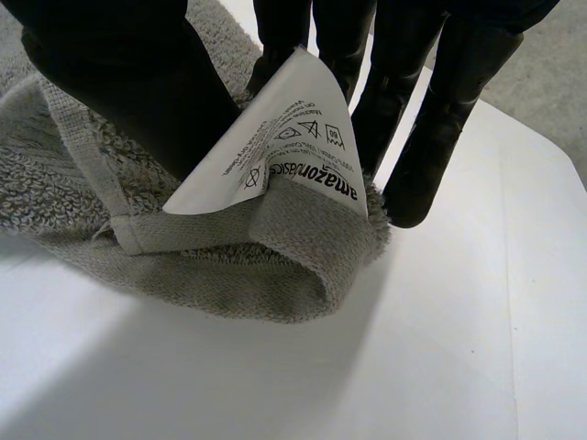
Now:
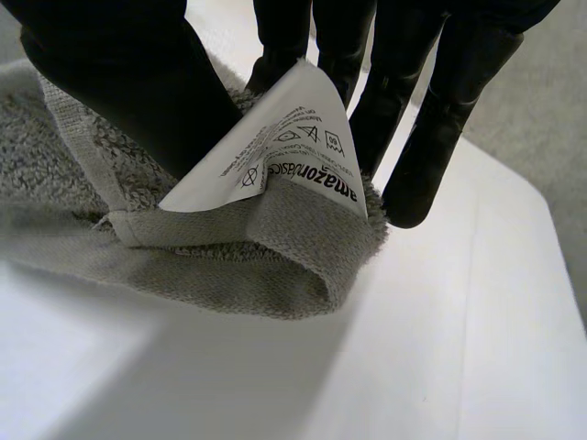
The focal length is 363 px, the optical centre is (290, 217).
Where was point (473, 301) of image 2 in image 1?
[511, 250]
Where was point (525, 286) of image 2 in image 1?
[562, 238]
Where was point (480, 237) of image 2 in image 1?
[509, 189]
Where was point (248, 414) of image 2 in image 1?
[274, 364]
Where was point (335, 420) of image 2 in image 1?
[376, 370]
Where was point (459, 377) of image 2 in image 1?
[508, 327]
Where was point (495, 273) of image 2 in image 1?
[530, 224]
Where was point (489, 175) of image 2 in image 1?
[509, 132]
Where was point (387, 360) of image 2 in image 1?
[427, 308]
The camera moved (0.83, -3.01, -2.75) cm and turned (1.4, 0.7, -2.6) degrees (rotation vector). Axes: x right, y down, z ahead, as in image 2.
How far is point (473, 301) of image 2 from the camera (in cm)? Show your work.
In image 1: (511, 250)
Lens distortion: small
Without the rotation = (511, 250) rotated by (-1.4, -0.7, 2.6) degrees = (504, 269)
Shift in y = 269 - 301 = -32 px
Pixels from centre = 269 - 217 = 52 px
Depth = (focal length * move down - pixels from centre * move ahead) / shift = (363 * (-3.01) - 52 * (-2.75)) / (-32) = (-1092.63 - (-143)) / (-32) = -949.63 / (-32) = 29.7 cm
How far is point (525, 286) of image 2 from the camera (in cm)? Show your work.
In image 1: (562, 238)
Lens distortion: small
Without the rotation = (562, 238) rotated by (-1.4, -0.7, 2.6) degrees = (554, 259)
Shift in x = 554 - 525 = 29 px
Pixels from centre = 554 - 290 = 264 px
Depth = (focal length * move right - pixels from centre * move ahead) / shift = (363 * 0.83 - 264 * (-2.75)) / 29 = (301.29 - (-726)) / 29 = 1027.29 / 29 = 35.4 cm
